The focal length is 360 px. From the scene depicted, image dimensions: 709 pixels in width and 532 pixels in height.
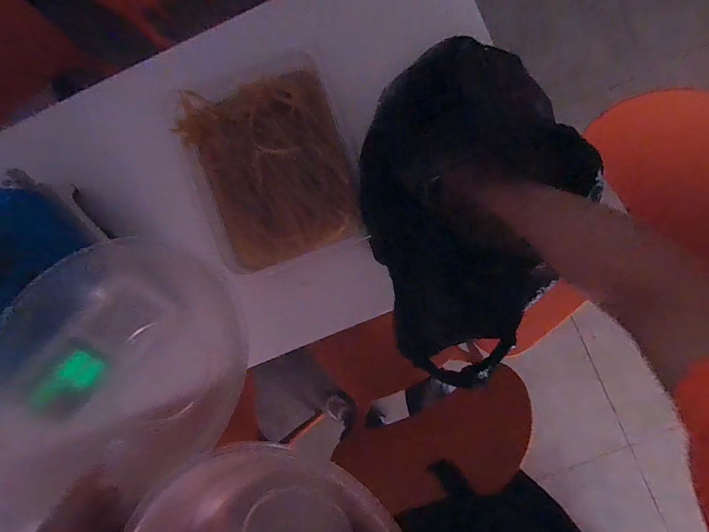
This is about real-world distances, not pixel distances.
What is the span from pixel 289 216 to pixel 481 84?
1.103 feet

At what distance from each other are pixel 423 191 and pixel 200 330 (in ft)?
1.22

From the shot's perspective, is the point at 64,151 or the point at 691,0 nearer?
the point at 64,151

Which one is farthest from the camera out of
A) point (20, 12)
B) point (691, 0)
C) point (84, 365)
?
point (691, 0)

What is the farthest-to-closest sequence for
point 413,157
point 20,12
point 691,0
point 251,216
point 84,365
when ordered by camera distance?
point 691,0 → point 20,12 → point 84,365 → point 251,216 → point 413,157

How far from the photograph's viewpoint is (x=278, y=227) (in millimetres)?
595

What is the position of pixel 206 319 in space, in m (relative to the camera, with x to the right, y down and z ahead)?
(-0.216, 0.077, 0.531)

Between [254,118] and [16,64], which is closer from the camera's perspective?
[254,118]

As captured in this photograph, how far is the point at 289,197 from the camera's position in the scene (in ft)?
1.96

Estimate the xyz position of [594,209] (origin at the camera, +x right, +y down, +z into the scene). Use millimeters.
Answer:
(231, -54, 350)

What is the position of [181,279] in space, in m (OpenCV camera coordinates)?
(-0.264, 0.020, 0.555)

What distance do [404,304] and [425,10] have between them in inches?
20.62

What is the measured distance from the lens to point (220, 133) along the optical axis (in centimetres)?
60.3

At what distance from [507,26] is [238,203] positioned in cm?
132.6

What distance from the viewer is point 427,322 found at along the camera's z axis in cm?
45.1

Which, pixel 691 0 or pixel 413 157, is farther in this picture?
pixel 691 0

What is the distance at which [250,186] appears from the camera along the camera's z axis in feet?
1.96

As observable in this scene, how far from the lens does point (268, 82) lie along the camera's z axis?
1.957ft

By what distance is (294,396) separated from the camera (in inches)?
54.62

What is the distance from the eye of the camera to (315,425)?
129.2 centimetres

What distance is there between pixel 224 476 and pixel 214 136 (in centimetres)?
49.7

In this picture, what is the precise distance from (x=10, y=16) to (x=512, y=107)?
1.53 meters

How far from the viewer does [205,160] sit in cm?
59.9
